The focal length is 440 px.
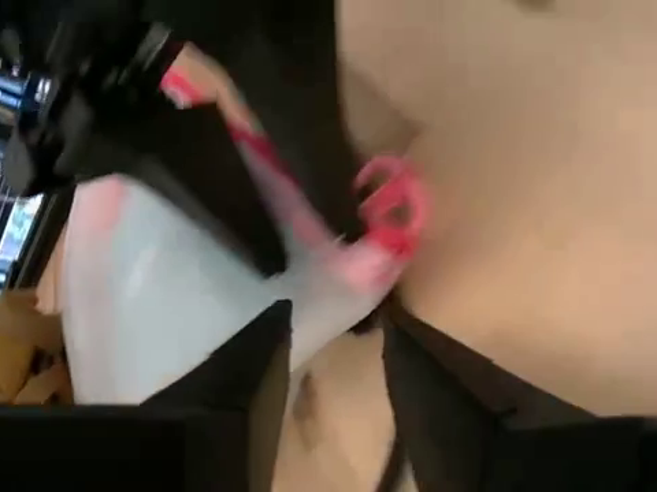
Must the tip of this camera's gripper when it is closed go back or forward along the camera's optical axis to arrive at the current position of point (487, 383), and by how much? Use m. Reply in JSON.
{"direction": "back", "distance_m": 0.042}

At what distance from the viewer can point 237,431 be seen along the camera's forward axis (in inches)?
1.98

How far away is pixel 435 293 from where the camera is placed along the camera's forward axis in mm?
146

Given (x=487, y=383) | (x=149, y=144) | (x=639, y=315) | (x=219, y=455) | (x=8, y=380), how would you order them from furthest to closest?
1. (x=8, y=380)
2. (x=149, y=144)
3. (x=639, y=315)
4. (x=487, y=383)
5. (x=219, y=455)

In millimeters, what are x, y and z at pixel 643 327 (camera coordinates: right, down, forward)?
(72, 19, 106)

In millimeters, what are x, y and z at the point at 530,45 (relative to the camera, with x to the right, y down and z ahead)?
(63, -63, 143)

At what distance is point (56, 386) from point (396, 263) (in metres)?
0.26

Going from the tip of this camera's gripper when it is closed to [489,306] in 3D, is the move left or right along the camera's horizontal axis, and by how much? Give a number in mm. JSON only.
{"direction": "right", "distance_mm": 45}

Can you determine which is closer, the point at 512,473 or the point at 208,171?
the point at 512,473

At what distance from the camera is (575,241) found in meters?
0.12

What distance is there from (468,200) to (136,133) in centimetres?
11.2

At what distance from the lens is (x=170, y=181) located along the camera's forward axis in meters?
0.15

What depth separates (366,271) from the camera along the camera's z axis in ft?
0.48

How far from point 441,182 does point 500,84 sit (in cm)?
3.6

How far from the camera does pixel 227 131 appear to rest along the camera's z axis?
0.17m

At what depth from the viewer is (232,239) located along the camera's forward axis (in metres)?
0.15

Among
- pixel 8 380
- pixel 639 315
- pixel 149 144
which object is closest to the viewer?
pixel 639 315

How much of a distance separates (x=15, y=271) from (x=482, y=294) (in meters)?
0.70

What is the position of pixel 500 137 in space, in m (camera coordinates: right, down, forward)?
(0.054, -0.034, 0.143)

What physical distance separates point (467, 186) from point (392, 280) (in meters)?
0.04

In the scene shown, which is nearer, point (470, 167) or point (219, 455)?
point (219, 455)

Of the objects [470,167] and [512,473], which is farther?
[470,167]

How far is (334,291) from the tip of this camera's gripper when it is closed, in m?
0.04

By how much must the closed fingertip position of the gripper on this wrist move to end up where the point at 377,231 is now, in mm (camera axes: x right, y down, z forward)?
(13, -25, 33)

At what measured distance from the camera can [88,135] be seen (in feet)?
0.46

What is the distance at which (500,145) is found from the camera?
14.3 cm
